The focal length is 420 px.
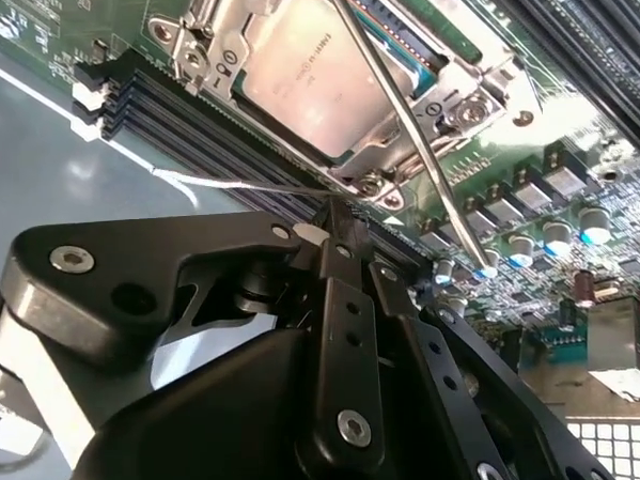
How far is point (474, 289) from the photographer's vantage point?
0.186 meters

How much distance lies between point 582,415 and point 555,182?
0.113 m

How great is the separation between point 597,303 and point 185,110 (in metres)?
0.173

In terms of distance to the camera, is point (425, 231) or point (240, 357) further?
point (425, 231)

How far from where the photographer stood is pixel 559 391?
0.183m

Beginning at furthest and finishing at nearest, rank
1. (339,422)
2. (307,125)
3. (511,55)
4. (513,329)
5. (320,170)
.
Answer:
(513,329) > (320,170) > (307,125) > (511,55) > (339,422)

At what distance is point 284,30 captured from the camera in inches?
4.21

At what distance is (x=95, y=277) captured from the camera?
2.72 inches

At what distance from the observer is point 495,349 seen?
0.700 ft

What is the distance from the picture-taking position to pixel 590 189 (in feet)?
0.401

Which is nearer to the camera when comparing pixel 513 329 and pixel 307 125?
pixel 307 125

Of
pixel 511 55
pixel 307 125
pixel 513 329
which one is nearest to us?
pixel 511 55

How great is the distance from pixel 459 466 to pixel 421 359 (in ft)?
0.078

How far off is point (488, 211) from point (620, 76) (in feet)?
0.169

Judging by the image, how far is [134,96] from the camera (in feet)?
0.494

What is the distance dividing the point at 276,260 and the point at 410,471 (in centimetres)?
5.7

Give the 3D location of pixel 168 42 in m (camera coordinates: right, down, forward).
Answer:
(-0.047, -0.062, 0.131)

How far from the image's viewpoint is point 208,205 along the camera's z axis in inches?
7.44

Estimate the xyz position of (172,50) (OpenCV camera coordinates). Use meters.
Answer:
(-0.046, -0.059, 0.130)

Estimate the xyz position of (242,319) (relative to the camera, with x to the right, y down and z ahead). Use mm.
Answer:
(-19, 20, 106)

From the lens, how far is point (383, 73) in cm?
7.6

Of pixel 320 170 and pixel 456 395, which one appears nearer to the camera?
pixel 456 395

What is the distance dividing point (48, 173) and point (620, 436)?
0.784 ft
